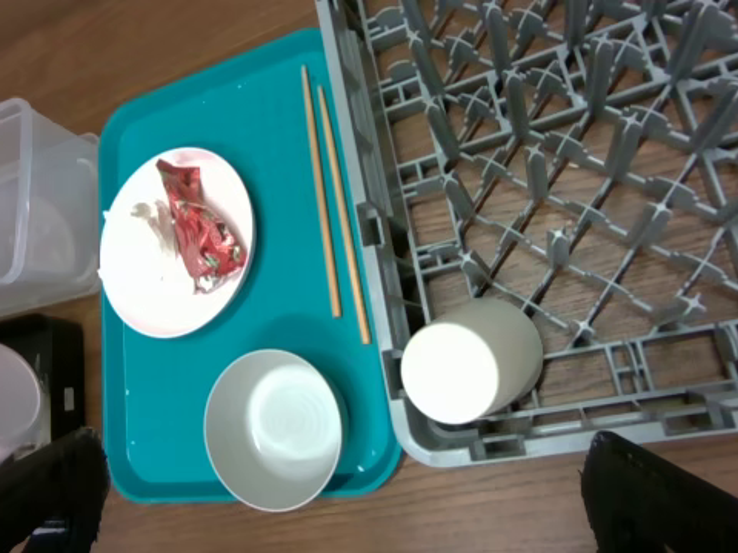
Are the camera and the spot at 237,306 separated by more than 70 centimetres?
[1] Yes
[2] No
[2]

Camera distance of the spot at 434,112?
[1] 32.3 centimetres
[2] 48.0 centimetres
[1]

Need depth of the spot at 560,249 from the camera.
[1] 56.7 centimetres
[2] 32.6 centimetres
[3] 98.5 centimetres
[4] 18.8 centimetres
[2]

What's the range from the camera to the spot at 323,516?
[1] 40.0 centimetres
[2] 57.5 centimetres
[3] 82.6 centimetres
[1]

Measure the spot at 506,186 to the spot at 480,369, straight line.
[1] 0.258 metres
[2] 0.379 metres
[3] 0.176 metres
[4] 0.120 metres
[3]

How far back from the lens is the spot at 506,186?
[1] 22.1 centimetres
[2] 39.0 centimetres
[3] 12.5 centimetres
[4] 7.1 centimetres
[2]

